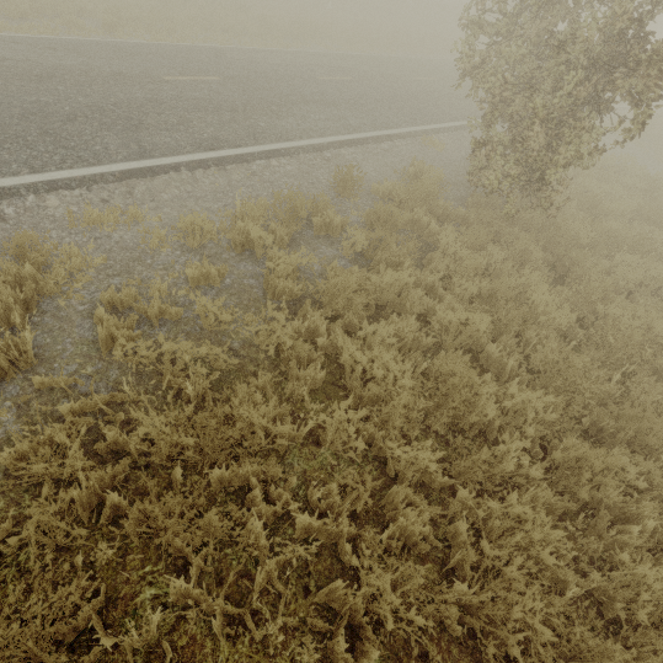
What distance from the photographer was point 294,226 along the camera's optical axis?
18.5 ft

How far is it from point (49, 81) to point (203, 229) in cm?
569

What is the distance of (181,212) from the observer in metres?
5.82

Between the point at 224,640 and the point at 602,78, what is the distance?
8796 millimetres

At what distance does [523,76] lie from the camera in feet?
24.6

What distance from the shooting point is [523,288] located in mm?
6251

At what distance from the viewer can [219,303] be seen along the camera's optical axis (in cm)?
424

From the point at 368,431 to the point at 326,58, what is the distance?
15.5 m

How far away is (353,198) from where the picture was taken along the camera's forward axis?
7.39 metres

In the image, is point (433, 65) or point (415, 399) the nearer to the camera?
point (415, 399)

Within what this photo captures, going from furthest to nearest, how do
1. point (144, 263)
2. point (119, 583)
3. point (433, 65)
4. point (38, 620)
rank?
point (433, 65)
point (144, 263)
point (119, 583)
point (38, 620)

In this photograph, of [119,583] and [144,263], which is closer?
[119,583]

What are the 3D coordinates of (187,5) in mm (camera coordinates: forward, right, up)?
(15961, -5934, 13360)

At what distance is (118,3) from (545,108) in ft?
51.7

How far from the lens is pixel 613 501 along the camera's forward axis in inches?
155

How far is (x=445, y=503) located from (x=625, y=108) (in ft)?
89.6

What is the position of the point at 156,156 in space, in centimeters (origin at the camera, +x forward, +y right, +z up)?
(652, -295, 294)

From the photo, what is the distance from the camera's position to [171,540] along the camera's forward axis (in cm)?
275

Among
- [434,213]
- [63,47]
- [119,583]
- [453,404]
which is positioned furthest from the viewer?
[63,47]

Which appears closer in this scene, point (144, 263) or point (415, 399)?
point (415, 399)

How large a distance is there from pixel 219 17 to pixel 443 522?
60.3ft

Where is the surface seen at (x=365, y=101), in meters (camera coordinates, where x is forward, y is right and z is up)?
(11.45, 0.97, 6.63)

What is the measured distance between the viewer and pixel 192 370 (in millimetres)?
3660
